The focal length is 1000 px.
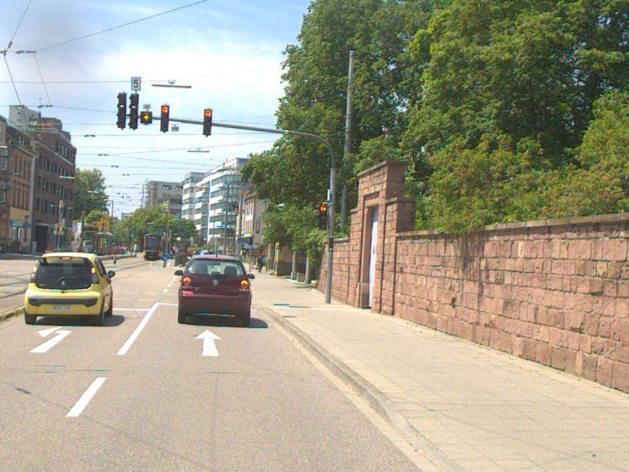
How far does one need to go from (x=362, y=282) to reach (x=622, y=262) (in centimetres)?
1840

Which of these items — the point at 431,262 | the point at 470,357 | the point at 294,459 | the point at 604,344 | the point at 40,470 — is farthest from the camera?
the point at 431,262

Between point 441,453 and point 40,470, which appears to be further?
point 441,453

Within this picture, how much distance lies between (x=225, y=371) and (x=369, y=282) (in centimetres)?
1724

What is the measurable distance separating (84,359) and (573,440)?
7837mm

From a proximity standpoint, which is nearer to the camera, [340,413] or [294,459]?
[294,459]

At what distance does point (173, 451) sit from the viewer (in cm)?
770

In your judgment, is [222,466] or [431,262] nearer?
[222,466]

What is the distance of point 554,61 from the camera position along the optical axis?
31.8m

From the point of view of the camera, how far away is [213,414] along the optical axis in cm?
960

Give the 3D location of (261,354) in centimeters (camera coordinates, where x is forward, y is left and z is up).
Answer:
(1561, 83, -176)

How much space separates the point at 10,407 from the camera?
31.8 ft

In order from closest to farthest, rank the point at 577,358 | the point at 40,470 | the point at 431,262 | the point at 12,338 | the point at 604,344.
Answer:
the point at 40,470 < the point at 604,344 < the point at 577,358 < the point at 12,338 < the point at 431,262

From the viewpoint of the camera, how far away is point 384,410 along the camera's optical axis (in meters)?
10.1

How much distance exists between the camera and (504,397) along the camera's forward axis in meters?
10.6

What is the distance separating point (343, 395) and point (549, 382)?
2.57m

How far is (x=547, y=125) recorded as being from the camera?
31823 mm

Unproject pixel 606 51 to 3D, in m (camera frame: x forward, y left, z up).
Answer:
(29.88, -8.42, 5.07)

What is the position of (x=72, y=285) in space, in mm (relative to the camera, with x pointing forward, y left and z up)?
(20283, 4967, -976)

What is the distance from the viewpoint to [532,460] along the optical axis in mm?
7669

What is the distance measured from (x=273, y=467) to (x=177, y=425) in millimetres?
1904

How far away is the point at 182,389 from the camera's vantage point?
37.0 feet

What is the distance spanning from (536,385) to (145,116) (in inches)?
891
